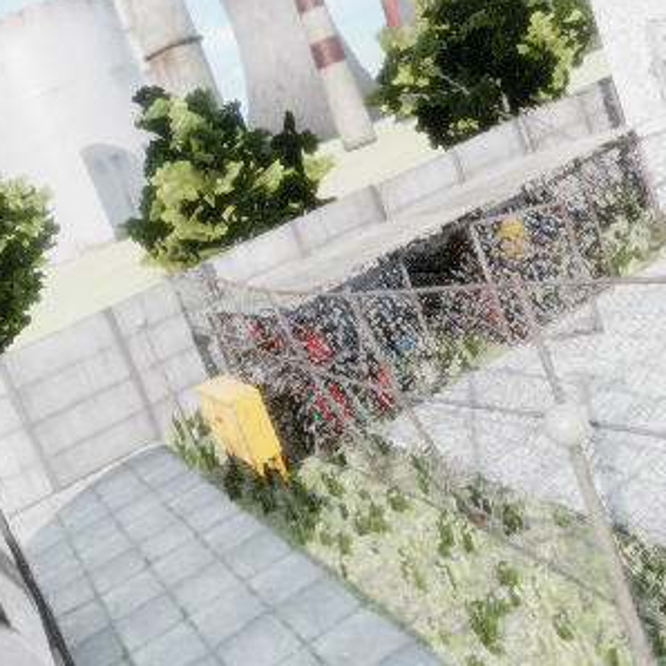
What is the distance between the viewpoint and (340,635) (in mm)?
9682

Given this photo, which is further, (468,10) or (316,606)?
(468,10)

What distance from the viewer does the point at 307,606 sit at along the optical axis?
10.4 meters

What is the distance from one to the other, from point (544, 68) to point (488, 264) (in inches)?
397

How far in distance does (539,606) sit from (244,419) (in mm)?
6029

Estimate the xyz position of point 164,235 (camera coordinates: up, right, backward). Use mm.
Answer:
(2908, -5064, -20482)

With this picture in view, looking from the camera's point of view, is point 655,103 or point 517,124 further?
point 517,124

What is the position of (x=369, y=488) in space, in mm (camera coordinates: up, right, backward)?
(-2624, 507, -12906)

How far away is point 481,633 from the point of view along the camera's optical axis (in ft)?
28.7

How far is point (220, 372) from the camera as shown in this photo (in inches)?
708

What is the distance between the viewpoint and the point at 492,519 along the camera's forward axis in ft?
36.1

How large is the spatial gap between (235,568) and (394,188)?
13.0 meters

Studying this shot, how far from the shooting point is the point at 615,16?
19.8m

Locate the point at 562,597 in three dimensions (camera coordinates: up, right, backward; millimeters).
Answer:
(-3038, 2541, -9276)

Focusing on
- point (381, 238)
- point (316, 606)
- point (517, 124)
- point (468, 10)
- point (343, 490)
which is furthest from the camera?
point (468, 10)

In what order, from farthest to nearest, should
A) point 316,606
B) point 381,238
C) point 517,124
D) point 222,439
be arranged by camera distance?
1. point 517,124
2. point 381,238
3. point 222,439
4. point 316,606

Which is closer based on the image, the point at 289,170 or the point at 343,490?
the point at 343,490

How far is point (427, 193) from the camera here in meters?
22.1

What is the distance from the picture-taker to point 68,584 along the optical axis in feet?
42.2

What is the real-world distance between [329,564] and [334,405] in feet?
8.14

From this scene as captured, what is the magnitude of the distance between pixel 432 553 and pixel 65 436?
1024cm

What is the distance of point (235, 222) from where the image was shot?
20.5m

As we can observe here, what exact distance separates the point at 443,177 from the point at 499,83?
4.98 m
